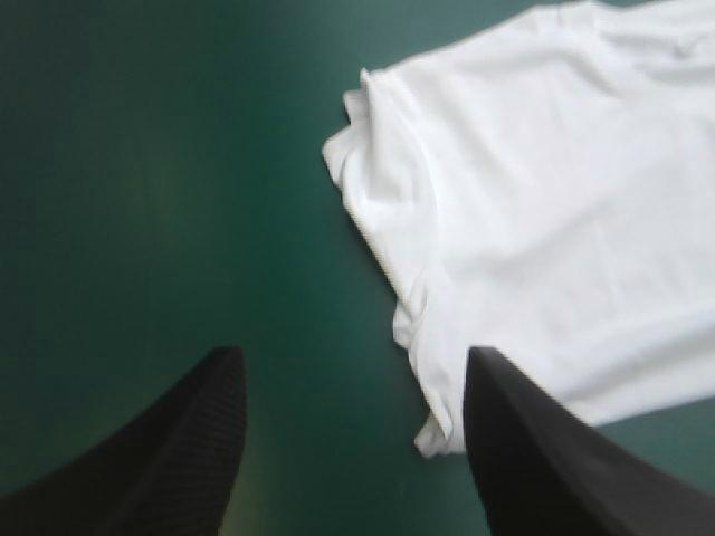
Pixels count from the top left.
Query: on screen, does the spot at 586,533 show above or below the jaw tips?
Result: below
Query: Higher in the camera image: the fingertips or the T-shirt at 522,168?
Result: the T-shirt at 522,168
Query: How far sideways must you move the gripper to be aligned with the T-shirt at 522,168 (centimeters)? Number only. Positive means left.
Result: -13.1
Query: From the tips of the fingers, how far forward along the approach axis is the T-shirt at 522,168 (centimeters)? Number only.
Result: 31.6
